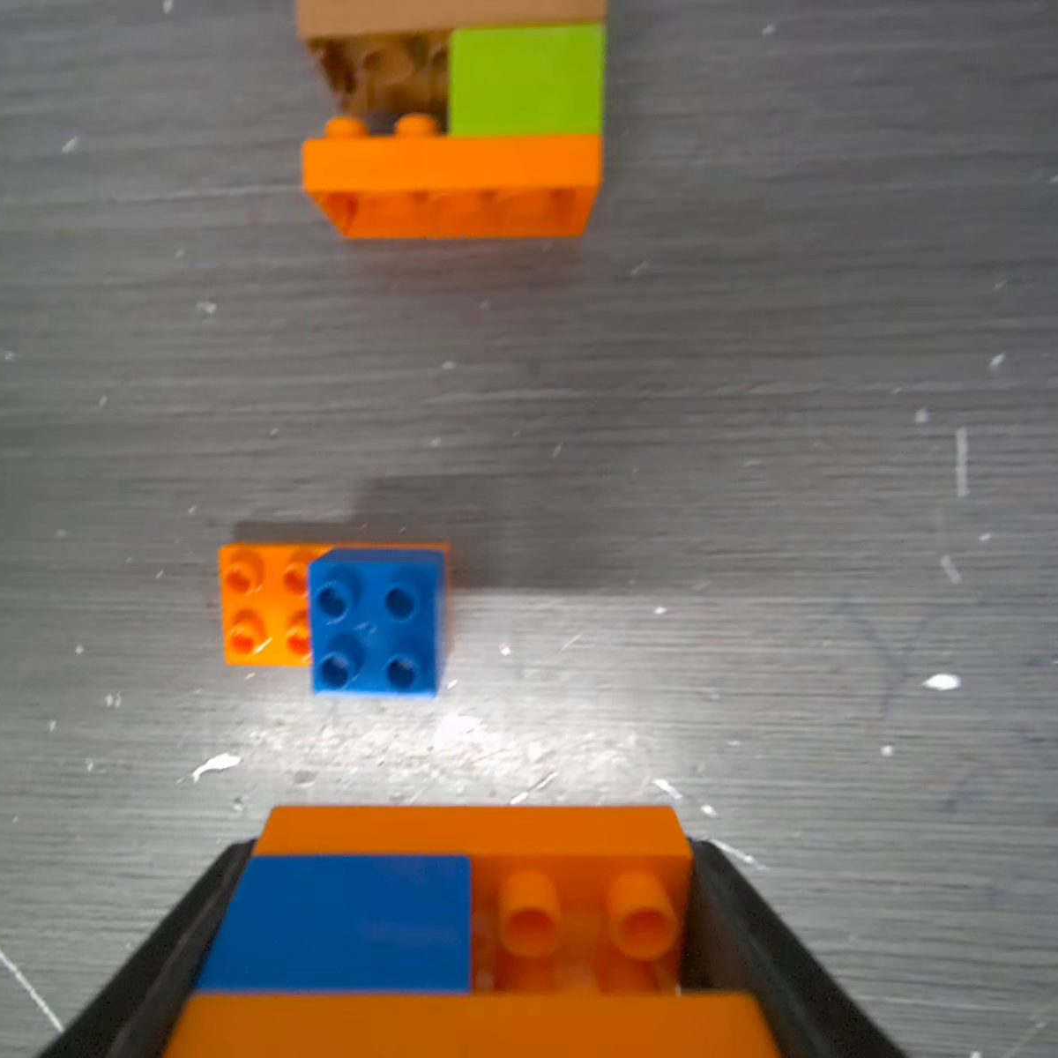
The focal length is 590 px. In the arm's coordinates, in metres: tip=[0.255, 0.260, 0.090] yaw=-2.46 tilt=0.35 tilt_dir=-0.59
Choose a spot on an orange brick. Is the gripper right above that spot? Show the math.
Orange brick: at (709, 1023)
Spot straight below the gripper: (490, 869)
Gap right in the image ~ 0.026 m
Gap up in the image ~ 0.008 m, after correcting for the viewing angle (in raw pixels, the point is below the landing spot)
Image right, in the arm's axes = (cos(yaw), sin(yaw)) = (cos(-2.46), sin(-2.46)) = (-0.777, -0.630)
Image up, in the arm's axes = (-sin(yaw), cos(yaw)) = (0.630, -0.777)
Move = gap right * image right + gap up * image up = 0.026 * (-0.777, -0.630) + 0.008 * (0.630, -0.777) = (-0.015, -0.023) m
New position = tip + move = (0.255, 0.260) + (-0.015, -0.023) = (0.240, 0.237) m
Length of the move = sqrt((-0.015)**2 + (-0.023)**2) = 0.027 m
Lined up (within 0.02 m)? 0.027 >= 0.02, so no
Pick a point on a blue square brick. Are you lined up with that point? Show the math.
Blue square brick: at (374, 607)
Spot straight below the gripper: (490, 869)
Gap right in the image ~ -0.033 m
Gap up in the image ~ 0.028 m
Image right, in the arm's axes = (cos(yaw), sin(yaw)) = (cos(-2.46), sin(-2.46)) = (-0.777, -0.630)
Image up, in the arm's axes = (-sin(yaw), cos(yaw)) = (0.630, -0.777)
Move = gap right * image right + gap up * image up = -0.033 * (-0.777, -0.630) + 0.028 * (0.630, -0.777) = (0.043, -0.001) m
New position = tip + move = (0.255, 0.260) + (0.043, -0.001) = (0.298, 0.259) m
Length of the move = sqrt(0.043**2 + (-0.001)**2) = 0.043 m
Lined up (within 0.02 m)? 0.043 >= 0.02, so no
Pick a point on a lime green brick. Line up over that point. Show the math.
Lime green brick: at (526, 78)
Spot straight below the gripper: (490, 869)
Gap right in the image ~ 0.002 m
Gap up in the image ~ 0.132 m
Image right, in the arm's axes = (cos(yaw), sin(yaw)) = (cos(-2.46), sin(-2.46)) = (-0.777, -0.630)
Image up, in the arm's axes = (-sin(yaw), cos(yaw)) = (0.630, -0.777)
Move = gap right * image right + gap up * image up = 0.002 * (-0.777, -0.630) + 0.132 * (0.630, -0.777) = (0.082, -0.104) m
New position = tip + move = (0.255, 0.260) + (0.082, -0.104) = (0.337, 0.156) m
Length of the move = sqrt(0.082**2 + (-0.104)**2) = 0.132 m
Lined up before moving (within 0.02 m)? 0.132 >= 0.02, so no
